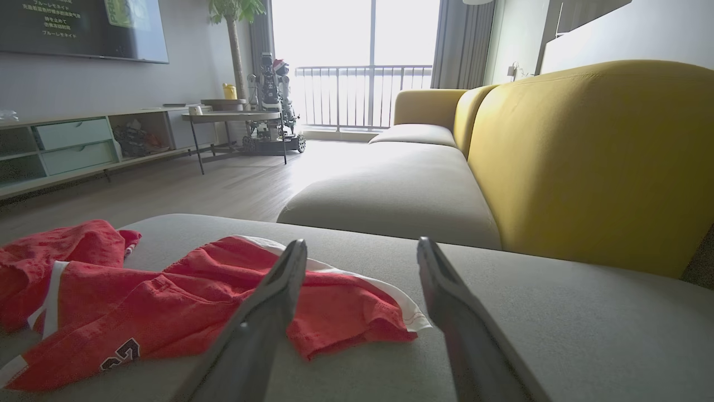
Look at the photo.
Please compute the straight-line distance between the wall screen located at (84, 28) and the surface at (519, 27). 309.2 cm.
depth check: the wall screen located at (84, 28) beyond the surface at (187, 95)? No.
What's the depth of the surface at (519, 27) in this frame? 191.4 cm.
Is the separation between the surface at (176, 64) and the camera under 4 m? Yes.
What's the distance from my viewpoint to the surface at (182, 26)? 264.5 cm.
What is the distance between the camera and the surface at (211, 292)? 27.9 cm.
